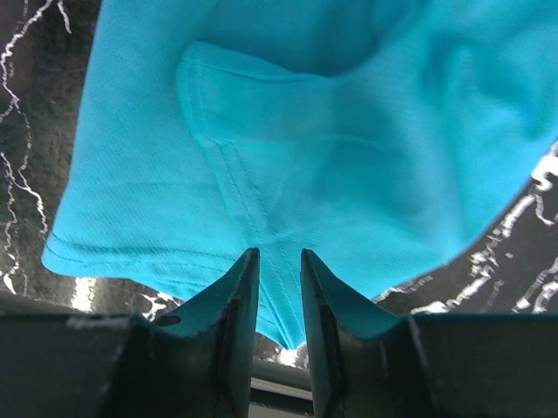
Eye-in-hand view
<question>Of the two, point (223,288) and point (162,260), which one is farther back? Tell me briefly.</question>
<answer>Measured from the camera, the farther of point (223,288) and point (162,260) is point (162,260).</answer>
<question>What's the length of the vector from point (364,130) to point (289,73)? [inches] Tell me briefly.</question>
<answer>Measured in 3D, the distance from point (364,130) to point (289,73) is 1.5 in.</answer>
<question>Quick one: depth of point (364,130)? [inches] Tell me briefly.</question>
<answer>Relative to the camera, point (364,130) sits at a depth of 5.7 in.</answer>
